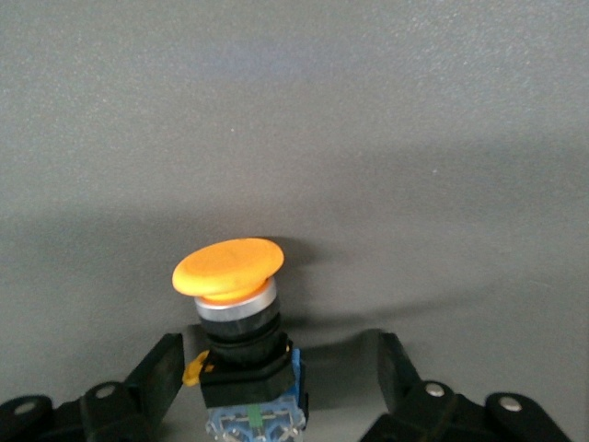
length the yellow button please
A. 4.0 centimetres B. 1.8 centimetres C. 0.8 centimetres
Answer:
A
